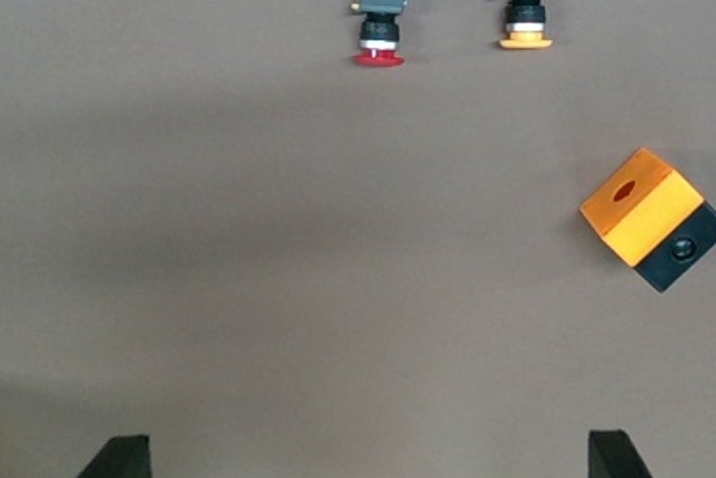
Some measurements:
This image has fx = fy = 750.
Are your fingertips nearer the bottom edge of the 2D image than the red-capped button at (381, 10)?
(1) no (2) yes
(2)
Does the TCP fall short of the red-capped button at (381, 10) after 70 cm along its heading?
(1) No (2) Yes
(1)
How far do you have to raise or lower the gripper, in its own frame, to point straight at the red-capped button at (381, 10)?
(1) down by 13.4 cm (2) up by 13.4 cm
(2)
